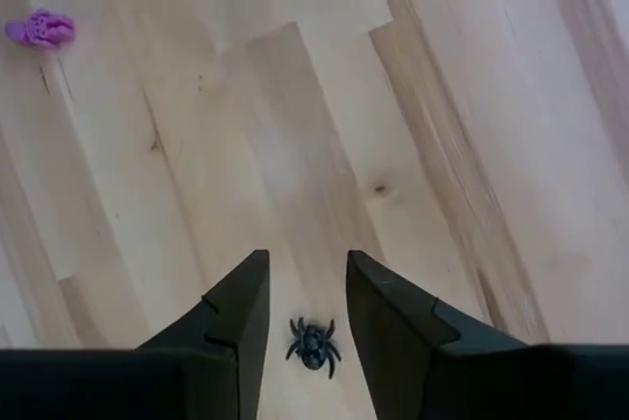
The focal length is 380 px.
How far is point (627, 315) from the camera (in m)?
0.170
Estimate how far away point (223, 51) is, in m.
0.194
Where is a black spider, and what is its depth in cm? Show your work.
Location: (312, 344)
Edges: (290, 344), (338, 350)
Apparent size = √((338 - 290)² + (350 - 344)²) = 48 px
True size ≈ 2.4 cm
Distance = focal length · true size / apparent size = 380 · 2.4 / 48 = 19.0 cm
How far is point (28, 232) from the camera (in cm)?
21.8
